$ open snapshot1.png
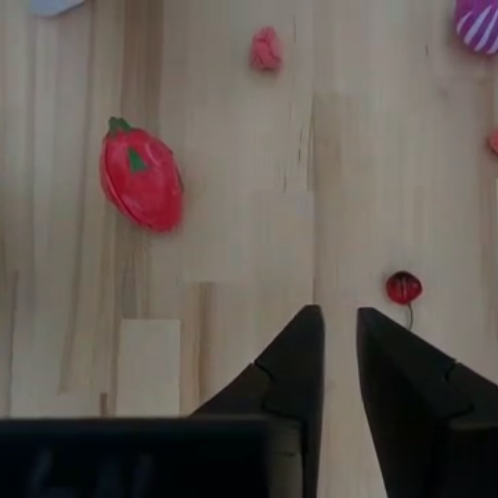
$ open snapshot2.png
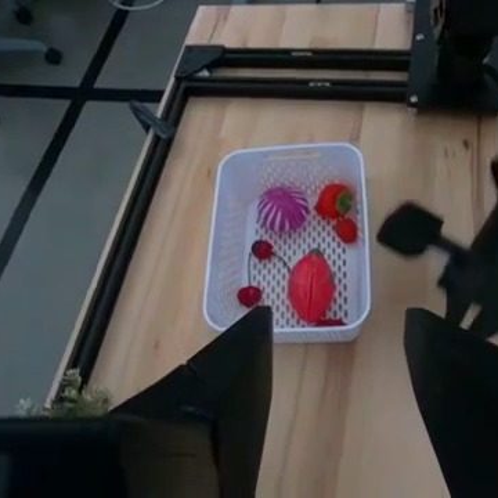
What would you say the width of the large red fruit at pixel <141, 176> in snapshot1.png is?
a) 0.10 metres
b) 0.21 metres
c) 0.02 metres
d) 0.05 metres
d) 0.05 metres
